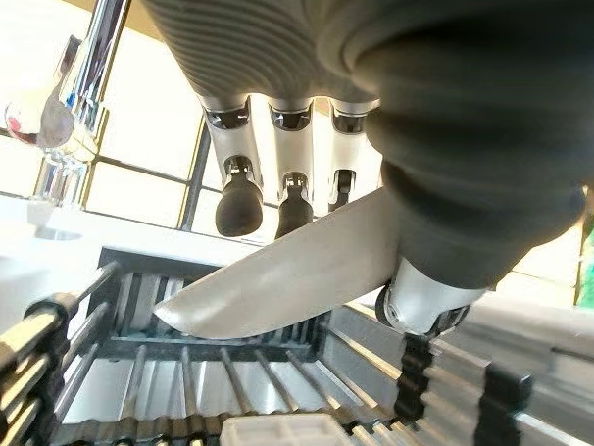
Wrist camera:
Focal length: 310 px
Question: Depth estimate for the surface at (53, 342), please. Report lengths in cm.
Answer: 12.1 cm

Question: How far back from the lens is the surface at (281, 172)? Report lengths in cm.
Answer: 16.1 cm

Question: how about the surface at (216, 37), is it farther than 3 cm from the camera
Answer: yep

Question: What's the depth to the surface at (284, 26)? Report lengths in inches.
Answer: 2.7 in

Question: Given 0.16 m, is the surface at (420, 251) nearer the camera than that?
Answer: yep

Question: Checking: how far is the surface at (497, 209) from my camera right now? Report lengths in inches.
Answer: 2.4 in

